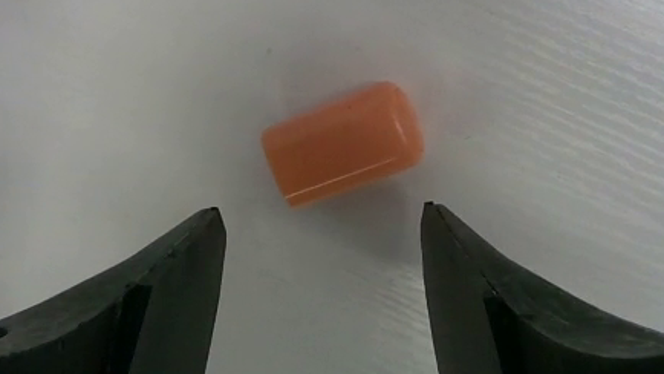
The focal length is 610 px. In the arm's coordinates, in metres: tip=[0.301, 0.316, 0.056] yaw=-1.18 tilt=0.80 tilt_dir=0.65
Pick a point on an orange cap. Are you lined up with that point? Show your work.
Orange cap: at (358, 138)
Spot straight below the gripper: (348, 198)
Offset right in the picture: about 0.007 m
Offset up in the picture: about 0.019 m
Picture right, in the arm's axes = (cos(yaw), sin(yaw)) = (cos(-1.18), sin(-1.18)) = (0.381, -0.925)
Picture up, in the arm's axes = (-sin(yaw), cos(yaw)) = (0.925, 0.381)
Move = offset right * picture right + offset up * picture up = 0.007 * (0.381, -0.925) + 0.019 * (0.925, 0.381) = (0.020, 0.001) m
New position = tip + move = (0.301, 0.316) + (0.020, 0.001) = (0.321, 0.317) m
Length of the move = sqrt(0.020^2 + 0.001^2) = 0.02002 m
Lined up (within 0.02 m)? 0.02002 >= 0.02, so no
